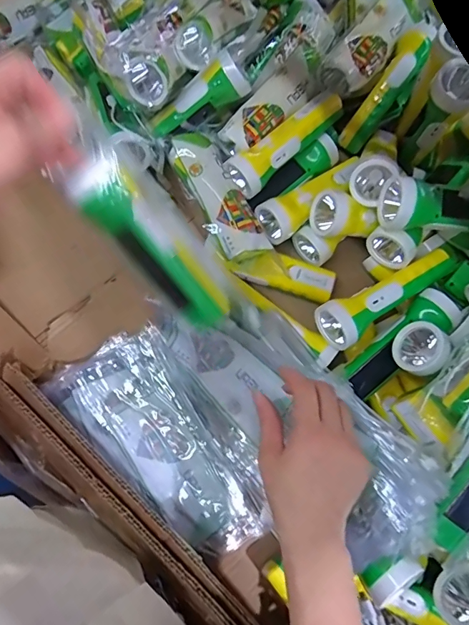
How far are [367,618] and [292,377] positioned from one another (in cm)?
24.3

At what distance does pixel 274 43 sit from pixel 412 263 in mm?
365

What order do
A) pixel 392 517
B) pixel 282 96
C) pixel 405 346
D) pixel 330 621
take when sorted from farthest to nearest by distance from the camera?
pixel 282 96, pixel 405 346, pixel 392 517, pixel 330 621

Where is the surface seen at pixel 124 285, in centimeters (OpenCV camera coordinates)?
(-14.7, -3.6, 55.7)

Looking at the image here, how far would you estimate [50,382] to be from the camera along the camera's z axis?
49.3 centimetres

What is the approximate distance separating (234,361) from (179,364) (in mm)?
82

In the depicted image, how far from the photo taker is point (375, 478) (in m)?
0.379

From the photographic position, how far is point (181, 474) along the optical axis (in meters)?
0.476

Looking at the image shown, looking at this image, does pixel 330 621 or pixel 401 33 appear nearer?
pixel 330 621

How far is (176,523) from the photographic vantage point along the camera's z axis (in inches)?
18.36

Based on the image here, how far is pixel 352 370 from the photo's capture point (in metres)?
0.449

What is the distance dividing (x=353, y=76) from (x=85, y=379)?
1.581 feet

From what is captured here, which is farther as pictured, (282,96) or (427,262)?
(282,96)

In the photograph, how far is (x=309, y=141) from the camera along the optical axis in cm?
51.2

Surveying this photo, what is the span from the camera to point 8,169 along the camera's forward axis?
0.256 metres

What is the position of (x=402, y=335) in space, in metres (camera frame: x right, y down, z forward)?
(0.173, 0.024, 0.432)

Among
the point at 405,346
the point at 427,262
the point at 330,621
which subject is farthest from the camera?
the point at 427,262

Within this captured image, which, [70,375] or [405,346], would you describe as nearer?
[405,346]

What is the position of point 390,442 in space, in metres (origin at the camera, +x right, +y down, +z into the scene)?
(0.143, 0.118, 0.382)

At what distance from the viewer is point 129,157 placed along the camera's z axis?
0.506 meters

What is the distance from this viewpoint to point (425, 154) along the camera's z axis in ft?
1.693

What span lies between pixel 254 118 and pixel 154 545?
18.73 inches

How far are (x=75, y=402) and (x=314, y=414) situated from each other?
0.300m
